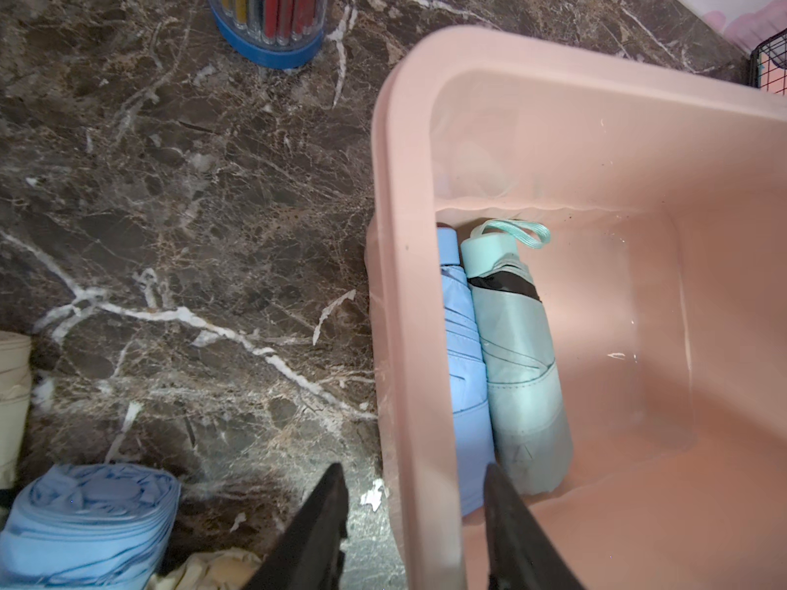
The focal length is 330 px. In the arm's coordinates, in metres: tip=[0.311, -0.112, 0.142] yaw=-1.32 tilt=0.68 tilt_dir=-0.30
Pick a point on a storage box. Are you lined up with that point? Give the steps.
Storage box: pixel (405, 256)
Going straight down, the gripper lands at: (414, 480)
Error right in the image ≈ -0.010 m
Error up in the image ≈ 0.057 m
Image right, in the arm's axes = (cos(yaw), sin(yaw)) = (cos(-1.32), sin(-1.32)) = (0.248, -0.969)
Image up, in the arm's axes = (-sin(yaw), cos(yaw)) = (0.969, 0.248)
Move = error right × image right + error up × image up = -0.010 × (0.248, -0.969) + 0.057 × (0.969, 0.248) = (0.053, 0.024) m
Goal = tip + move = (0.311, -0.112) + (0.053, 0.024) = (0.364, -0.088) m
Distance to move = √(0.053² + 0.024²) = 0.058 m
Lined up (within 0.02 m)? 0.058 ≥ 0.02, so no
